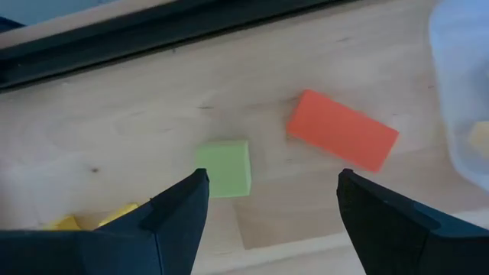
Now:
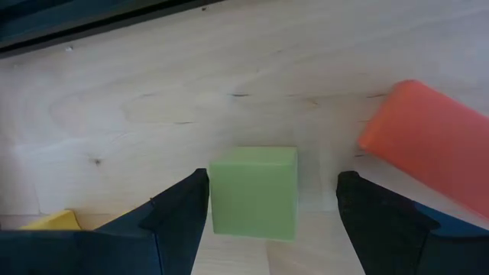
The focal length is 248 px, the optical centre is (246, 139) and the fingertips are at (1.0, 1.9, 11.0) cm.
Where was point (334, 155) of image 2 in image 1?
[272, 141]
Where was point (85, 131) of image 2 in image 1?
[81, 147]
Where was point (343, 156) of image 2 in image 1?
[277, 141]
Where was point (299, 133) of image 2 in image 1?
[248, 129]
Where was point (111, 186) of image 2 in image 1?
[107, 189]
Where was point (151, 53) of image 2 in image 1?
[136, 83]
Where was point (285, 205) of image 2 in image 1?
[243, 173]
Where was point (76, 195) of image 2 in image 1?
[75, 201]
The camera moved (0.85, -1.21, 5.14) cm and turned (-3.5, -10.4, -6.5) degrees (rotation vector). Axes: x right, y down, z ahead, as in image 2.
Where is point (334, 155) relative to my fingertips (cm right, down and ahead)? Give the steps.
Same point in image 1: (272, 141)
Lens distortion: small
Corrected for the turn = (272, 141) rotated by (3.5, 10.4, 6.5) degrees = (319, 131)
Shift in y = 131 - 155 = -24 px
Pixels from centre = 131 - 139 = -8 px
Depth = (focal length × move down - pixels from centre × move ahead) / shift = (248 × (-1.21) - (-8) × 5.14) / (-24) = (-300.08 - (-41.12)) / (-24) = -258.96 / (-24) = 10.8 cm
Right of the camera = (x - centre x) × depth / focal length = (334 - 246) × 10.8 / 248 = 3.8 cm
Down from the camera = (y - centre y) × depth / focal length = (155 - 139) × 10.8 / 248 = 0.7 cm
From the fingertips = (right, down, depth) - fingertips = (3.8, 0.7, 10.8) - (1.0, 1.9, 11.0) = (2.8, -1.2, -0.2) cm
Between the fingers? maybe
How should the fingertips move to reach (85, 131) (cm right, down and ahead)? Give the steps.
Same point in image 1: (81, 147)
Lens distortion: small
Corrected for the turn = (81, 147) rotated by (3.5, 10.4, 6.5) degrees = (140, 117)
Shift in x = 140 - 85 = 55 px
Pixels from centre = 140 - 246 = -106 px
Depth = (focal length × move right - pixels from centre × move ahead) / shift = (248 × 0.85 - (-106) × 5.14) / 55 = (210.8 - (-544.84)) / 55 = 755.64 / 55 = 13.7 cm
Right of the camera = (x - centre x) × depth / focal length = (85 - 246) × 13.7 / 248 = -8.9 cm
Down from the camera = (y - centre y) × depth / focal length = (131 - 139) × 13.7 / 248 = -0.4 cm
From the fingertips = (right, down, depth) - fingertips = (-8.9, -0.4, 13.7) - (1.0, 1.9, 11.0) = (-9.9, -2.3, 2.7) cm
Between the fingers? no
